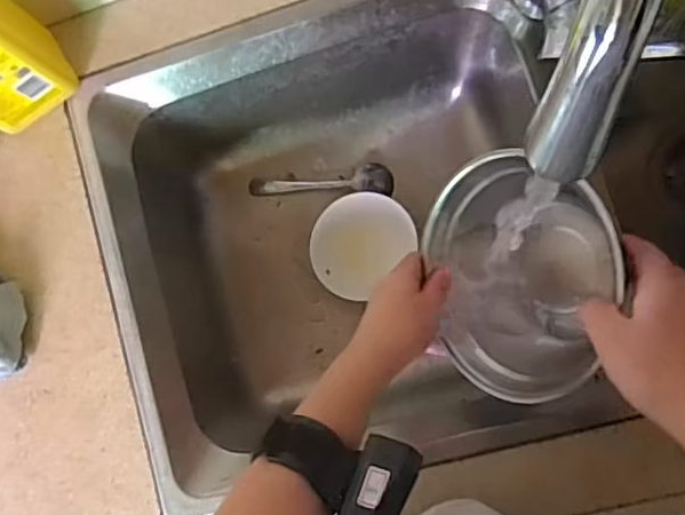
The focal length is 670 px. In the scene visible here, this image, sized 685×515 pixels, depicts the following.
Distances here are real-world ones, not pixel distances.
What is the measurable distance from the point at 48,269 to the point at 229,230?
9.30 inches

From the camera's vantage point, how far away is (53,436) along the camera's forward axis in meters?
0.563

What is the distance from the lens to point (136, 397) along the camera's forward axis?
1.818 feet

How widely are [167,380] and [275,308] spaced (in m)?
0.206

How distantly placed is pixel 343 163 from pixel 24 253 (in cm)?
36.2

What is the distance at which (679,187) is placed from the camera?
2.579ft

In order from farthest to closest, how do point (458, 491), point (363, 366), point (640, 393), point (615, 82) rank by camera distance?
point (458, 491)
point (363, 366)
point (640, 393)
point (615, 82)

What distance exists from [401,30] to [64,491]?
50.0cm

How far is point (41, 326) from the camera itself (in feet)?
1.853

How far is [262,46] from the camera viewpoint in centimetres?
57.8

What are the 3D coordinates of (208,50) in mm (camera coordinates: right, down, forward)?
(-119, -180, 575)

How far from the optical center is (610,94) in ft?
0.780

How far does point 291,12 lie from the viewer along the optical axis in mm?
564

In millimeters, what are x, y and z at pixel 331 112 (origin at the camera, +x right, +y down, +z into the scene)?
(-16, -162, 752)

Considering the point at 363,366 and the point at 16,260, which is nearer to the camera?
the point at 363,366

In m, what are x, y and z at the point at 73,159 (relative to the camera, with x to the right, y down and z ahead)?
(-0.241, -0.087, 0.577)

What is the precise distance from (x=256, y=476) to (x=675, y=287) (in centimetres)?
26.7

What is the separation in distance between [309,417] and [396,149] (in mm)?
411

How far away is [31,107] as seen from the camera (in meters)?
0.545

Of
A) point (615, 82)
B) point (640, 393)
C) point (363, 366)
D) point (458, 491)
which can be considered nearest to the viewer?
point (615, 82)

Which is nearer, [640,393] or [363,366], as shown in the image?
[640,393]

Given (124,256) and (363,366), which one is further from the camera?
(124,256)

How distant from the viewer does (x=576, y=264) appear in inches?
19.88
